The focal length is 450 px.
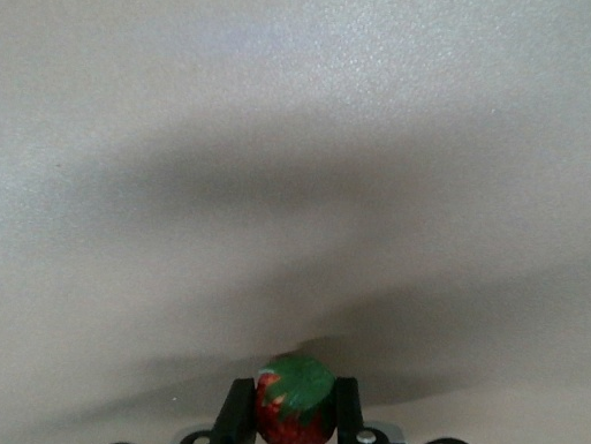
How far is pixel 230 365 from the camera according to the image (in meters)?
0.163

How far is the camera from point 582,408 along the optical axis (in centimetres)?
15.0

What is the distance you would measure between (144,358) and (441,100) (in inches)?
5.33

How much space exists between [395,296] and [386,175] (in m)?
0.042

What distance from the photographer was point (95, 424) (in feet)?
0.574

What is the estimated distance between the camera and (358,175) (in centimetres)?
14.1

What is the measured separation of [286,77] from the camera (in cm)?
13.5

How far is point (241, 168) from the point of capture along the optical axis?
14.4 cm

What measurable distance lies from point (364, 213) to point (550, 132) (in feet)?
0.200

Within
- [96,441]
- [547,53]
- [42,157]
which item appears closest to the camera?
[547,53]

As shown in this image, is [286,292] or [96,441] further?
[96,441]

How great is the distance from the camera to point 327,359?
15.8 cm

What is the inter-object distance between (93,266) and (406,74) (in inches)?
4.78

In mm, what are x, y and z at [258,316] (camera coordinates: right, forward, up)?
(-13, 156, -33)

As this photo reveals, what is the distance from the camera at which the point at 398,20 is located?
5.02 inches

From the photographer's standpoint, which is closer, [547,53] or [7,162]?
[547,53]

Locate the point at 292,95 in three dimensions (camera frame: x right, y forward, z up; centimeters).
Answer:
(-0.1, 13.6, 3.8)

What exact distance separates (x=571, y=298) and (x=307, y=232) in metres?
0.091

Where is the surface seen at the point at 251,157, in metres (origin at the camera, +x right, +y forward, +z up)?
(-0.014, 0.142, 0.020)

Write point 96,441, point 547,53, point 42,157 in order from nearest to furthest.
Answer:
point 547,53 → point 42,157 → point 96,441

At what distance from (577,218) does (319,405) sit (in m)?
0.101

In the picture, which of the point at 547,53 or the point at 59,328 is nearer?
the point at 547,53

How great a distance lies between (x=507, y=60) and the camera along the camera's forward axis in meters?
0.126
